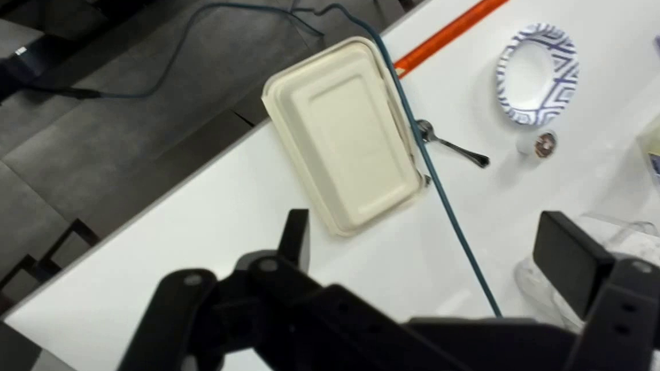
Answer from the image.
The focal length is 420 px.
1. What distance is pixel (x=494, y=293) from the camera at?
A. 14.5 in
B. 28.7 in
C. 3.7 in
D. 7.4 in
B
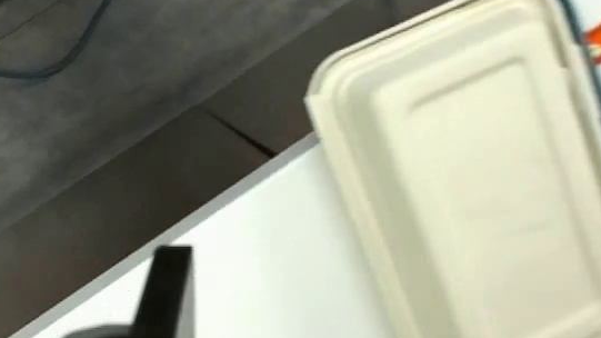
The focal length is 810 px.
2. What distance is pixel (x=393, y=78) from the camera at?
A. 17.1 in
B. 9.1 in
A
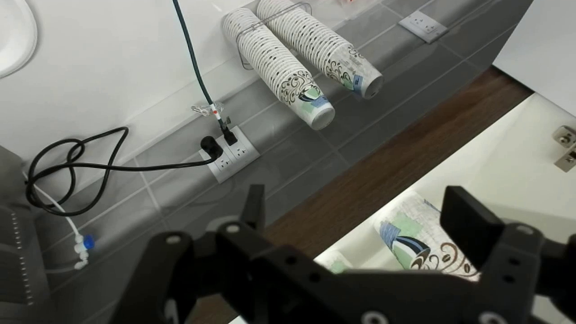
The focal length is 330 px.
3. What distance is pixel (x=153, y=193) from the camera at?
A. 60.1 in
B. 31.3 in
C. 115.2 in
B
